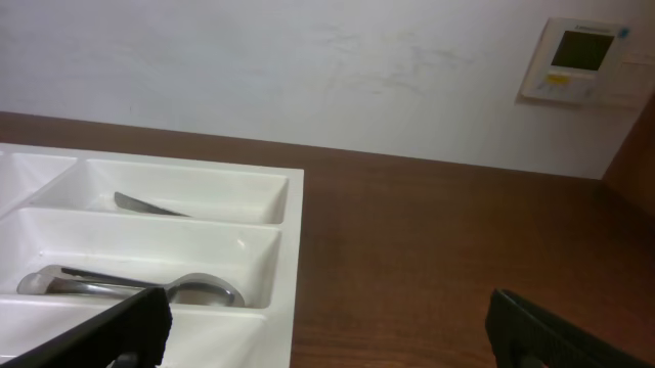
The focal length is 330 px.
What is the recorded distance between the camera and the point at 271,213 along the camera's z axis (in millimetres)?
413

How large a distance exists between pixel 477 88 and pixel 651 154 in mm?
317

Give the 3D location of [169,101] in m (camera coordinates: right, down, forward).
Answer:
(-0.277, -0.145, 0.589)

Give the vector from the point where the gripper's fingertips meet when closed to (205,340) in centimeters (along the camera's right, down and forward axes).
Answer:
(-8.4, 7.7, 13.8)

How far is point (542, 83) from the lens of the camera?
1.822 feet

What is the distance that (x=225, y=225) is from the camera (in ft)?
1.030

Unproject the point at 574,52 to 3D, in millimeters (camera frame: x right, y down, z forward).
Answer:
(404, -211, 531)

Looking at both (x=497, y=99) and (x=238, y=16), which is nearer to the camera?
(x=238, y=16)

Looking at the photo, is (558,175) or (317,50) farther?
(558,175)

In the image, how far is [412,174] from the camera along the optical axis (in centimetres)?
57.3

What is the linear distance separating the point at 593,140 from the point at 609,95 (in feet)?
0.278

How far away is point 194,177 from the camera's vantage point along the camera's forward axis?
1.308ft

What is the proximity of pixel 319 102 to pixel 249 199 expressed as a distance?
252 mm

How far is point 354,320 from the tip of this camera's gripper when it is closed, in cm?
22.0

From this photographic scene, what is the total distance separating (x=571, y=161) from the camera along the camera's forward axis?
628 millimetres

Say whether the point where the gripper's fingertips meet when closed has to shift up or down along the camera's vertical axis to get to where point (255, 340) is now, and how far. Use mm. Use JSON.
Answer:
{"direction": "down", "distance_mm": 76}

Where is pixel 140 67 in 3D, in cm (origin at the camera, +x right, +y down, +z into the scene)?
(-31.3, -19.6, 56.2)

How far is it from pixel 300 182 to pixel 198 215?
132 millimetres

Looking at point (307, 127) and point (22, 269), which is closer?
point (22, 269)

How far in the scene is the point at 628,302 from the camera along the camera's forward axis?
0.358 metres

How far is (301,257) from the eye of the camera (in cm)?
35.8

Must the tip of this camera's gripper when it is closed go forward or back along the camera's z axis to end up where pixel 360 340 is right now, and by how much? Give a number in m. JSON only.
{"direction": "forward", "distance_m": 0.183}

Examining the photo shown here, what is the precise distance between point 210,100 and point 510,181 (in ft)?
1.823

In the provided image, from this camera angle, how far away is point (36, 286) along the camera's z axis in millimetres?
278

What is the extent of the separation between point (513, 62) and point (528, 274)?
0.358 m

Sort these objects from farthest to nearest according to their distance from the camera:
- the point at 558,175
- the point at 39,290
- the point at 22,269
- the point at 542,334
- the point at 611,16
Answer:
the point at 558,175, the point at 611,16, the point at 22,269, the point at 39,290, the point at 542,334

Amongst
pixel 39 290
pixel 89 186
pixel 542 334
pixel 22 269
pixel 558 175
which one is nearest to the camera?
pixel 542 334
